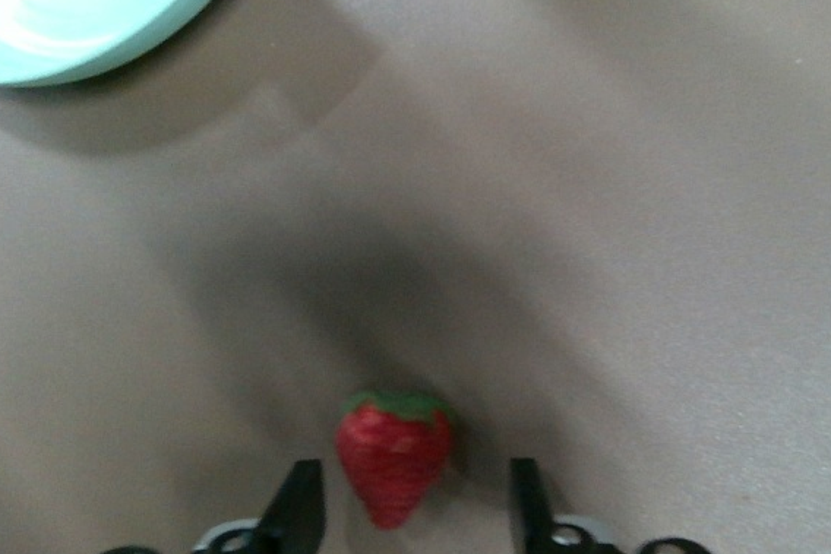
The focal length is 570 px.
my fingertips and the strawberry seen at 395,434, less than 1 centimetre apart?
No.
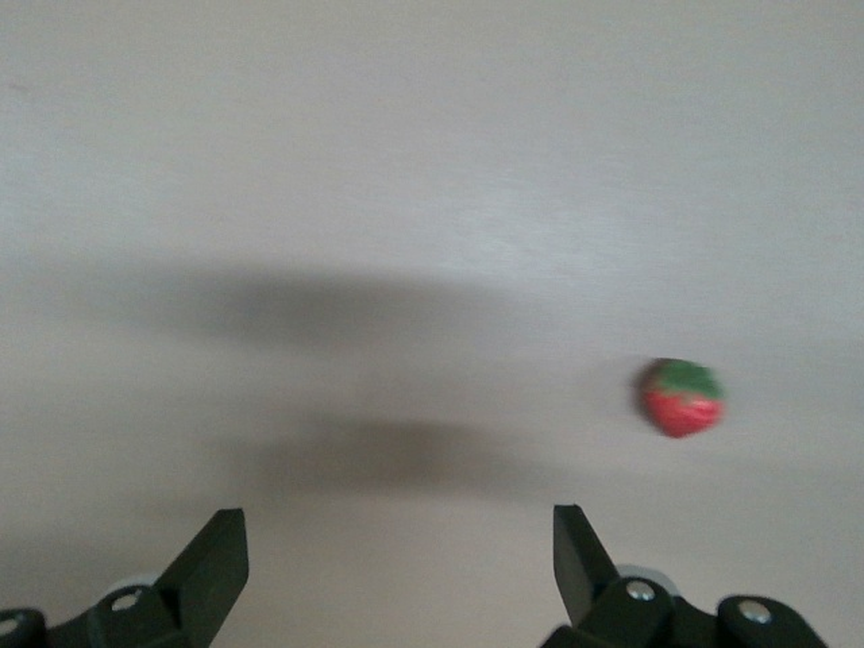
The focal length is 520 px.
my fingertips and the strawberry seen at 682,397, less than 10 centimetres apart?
No.
